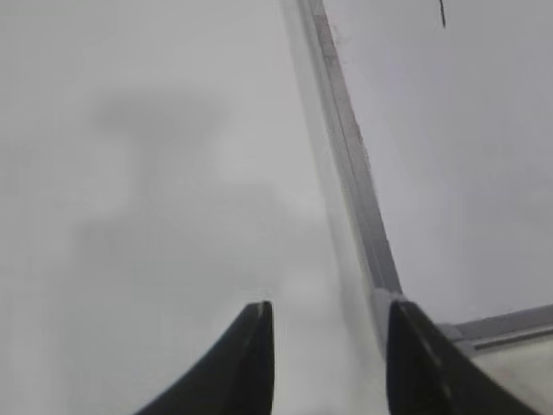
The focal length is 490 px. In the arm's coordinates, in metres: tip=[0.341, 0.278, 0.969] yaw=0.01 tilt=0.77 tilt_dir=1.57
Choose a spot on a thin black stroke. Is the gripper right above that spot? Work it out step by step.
Thin black stroke: pixel (442, 3)
Spot straight below the gripper: (323, 392)
Offset right in the picture ≈ 0.097 m
Offset up in the picture ≈ 0.302 m
Picture right, in the arm's axes = (cos(yaw), sin(yaw)) = (cos(0.01), sin(0.01)) = (1.000, 0.010)
Picture up, in the arm's axes = (-sin(yaw), cos(yaw)) = (-0.010, 1.000)
Move = offset right × picture right + offset up × picture up = 0.097 × (1.000, 0.010) + 0.302 × (-0.010, 1.000) = (0.094, 0.303) m
Goal = tip + move = (0.341, 0.278) + (0.094, 0.303) = (0.435, 0.581) m
Distance to move = √(0.094² + 0.303²) = 0.317 m
Lined up (within 0.02 m)? 0.317 ≥ 0.02, so no
